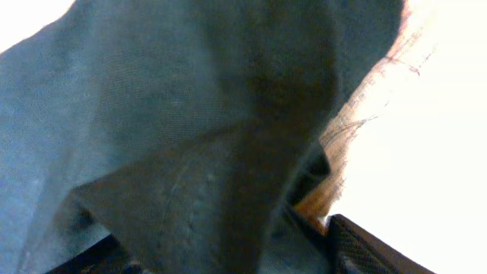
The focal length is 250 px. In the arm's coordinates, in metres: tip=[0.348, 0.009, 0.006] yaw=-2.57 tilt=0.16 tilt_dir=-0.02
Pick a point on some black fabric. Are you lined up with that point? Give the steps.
Black fabric: pixel (173, 97)
Where the gripper would land: (245, 206)
Error right in the picture: about -0.028 m
Error up in the picture: about 0.048 m
Picture right, in the arm's axes = (cos(yaw), sin(yaw)) = (cos(-2.57), sin(-2.57)) = (-0.841, -0.541)
Picture up, in the arm's axes = (-sin(yaw), cos(yaw)) = (0.541, -0.841)
Move = error right * picture right + error up * picture up = -0.028 * (-0.841, -0.541) + 0.048 * (0.541, -0.841) = (0.050, -0.025) m
Goal = tip + move = (0.348, 0.009) + (0.050, -0.025) = (0.398, -0.016) m
Distance to move = sqrt(0.050^2 + (-0.025)^2) = 0.056 m
Lined up (within 0.02 m)? 0.056 >= 0.02, so no
